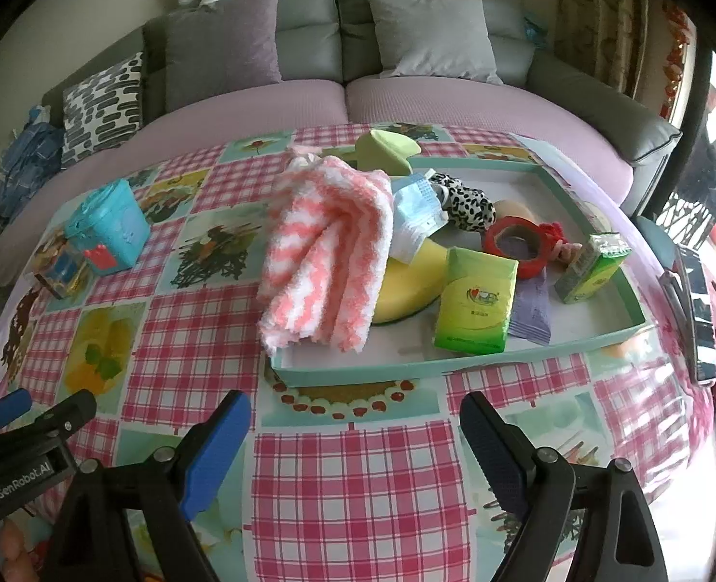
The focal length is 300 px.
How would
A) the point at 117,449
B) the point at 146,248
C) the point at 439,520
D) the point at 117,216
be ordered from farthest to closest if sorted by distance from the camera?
the point at 146,248 → the point at 117,216 → the point at 117,449 → the point at 439,520

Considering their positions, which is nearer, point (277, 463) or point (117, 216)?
point (277, 463)

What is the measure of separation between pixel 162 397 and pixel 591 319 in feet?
1.155

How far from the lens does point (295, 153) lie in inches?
10.01

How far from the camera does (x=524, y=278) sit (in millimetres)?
204

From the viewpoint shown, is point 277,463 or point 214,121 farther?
point 214,121

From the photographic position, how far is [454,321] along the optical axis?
0.173 m

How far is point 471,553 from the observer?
0.108 meters

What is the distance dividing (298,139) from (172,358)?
36.8 centimetres

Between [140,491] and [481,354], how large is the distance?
18.2cm

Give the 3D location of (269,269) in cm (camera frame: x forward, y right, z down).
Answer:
(17.7, -5.4, -1.4)

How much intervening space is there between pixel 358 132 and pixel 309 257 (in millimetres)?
338

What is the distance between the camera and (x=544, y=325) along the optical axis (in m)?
0.190

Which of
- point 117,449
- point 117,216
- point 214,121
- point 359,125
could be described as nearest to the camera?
point 117,449

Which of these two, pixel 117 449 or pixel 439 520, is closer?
pixel 439 520

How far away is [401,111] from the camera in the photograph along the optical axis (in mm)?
516

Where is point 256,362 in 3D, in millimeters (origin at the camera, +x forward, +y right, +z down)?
(197, -71, 50)

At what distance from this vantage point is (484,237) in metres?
0.231

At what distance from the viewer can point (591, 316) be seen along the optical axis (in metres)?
0.197

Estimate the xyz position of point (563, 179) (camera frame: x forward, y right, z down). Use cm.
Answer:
(33.2, 29.5, -16.6)

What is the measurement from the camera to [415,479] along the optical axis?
0.141m

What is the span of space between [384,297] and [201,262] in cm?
18.8

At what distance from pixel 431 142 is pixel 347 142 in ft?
0.408
